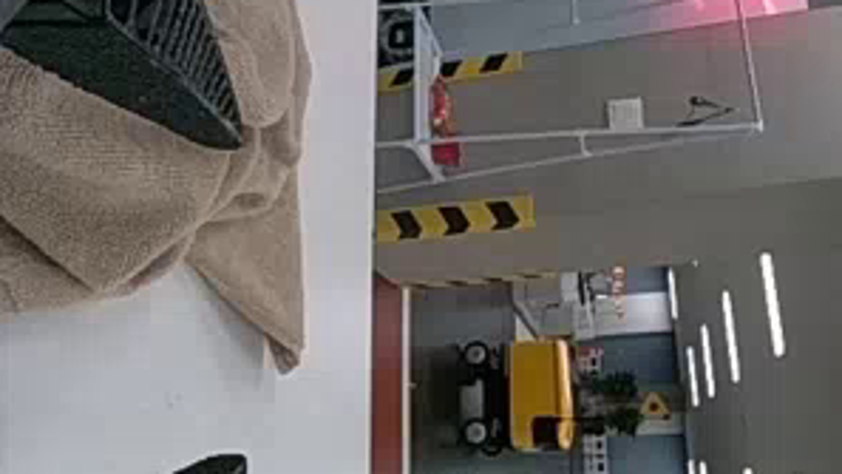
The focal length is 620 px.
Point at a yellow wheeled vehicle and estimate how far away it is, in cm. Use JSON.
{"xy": [517, 404], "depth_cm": 413.9}
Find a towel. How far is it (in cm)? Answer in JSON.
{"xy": [114, 200], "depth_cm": 28.6}
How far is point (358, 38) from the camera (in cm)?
67.8
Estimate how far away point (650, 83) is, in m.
2.278
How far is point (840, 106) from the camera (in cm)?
210.4
